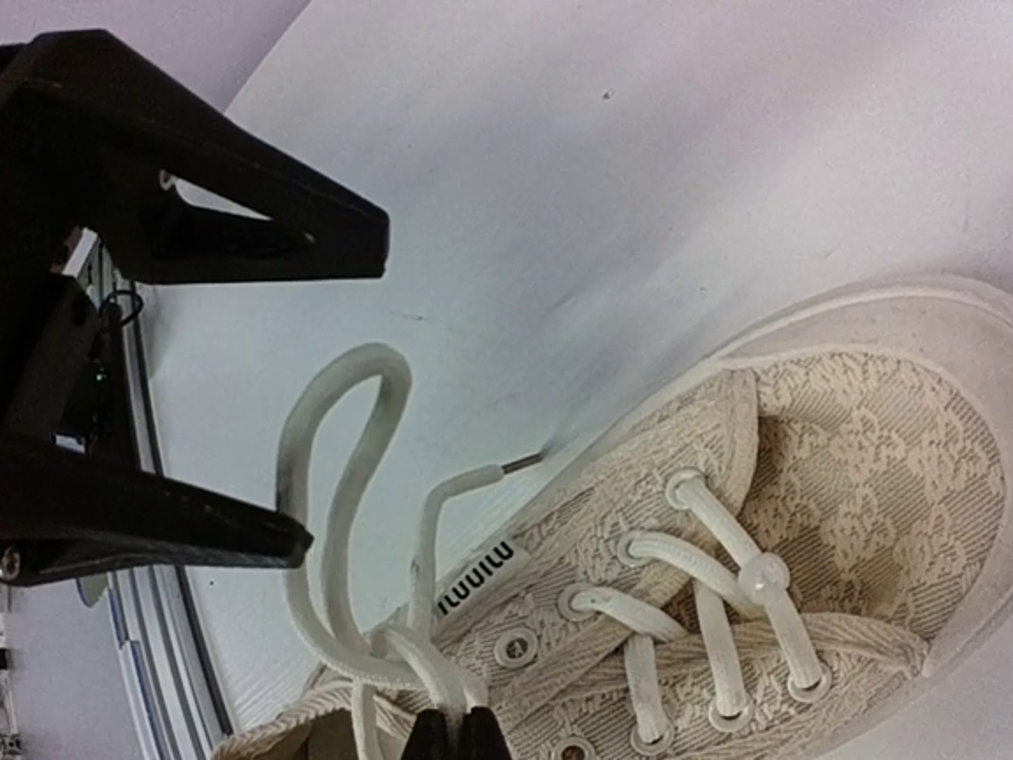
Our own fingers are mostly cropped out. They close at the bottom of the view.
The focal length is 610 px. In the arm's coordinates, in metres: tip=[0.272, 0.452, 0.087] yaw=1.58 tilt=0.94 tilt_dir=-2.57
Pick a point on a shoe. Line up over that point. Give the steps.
Shoe: pixel (867, 514)
Where the gripper would land: (472, 727)
Error right in the image ≈ 0.065 m
Error up in the image ≈ 0.033 m
Image right, in the arm's axes = (cos(yaw), sin(yaw)) = (cos(1.58), sin(1.58)) = (-0.009, 1.000)
Image up, in the arm's axes = (-sin(yaw), cos(yaw)) = (-1.000, -0.009)
Move = error right * image right + error up * image up = 0.065 * (-0.009, 1.000) + 0.033 * (-1.000, -0.009) = (-0.034, 0.065) m
New position = tip + move = (0.272, 0.452) + (-0.034, 0.065) = (0.238, 0.517) m
Distance to move = sqrt((-0.034)^2 + 0.065^2) = 0.073 m
Lined up to begin with (within 0.02 m)? 0.073 >= 0.02, so no
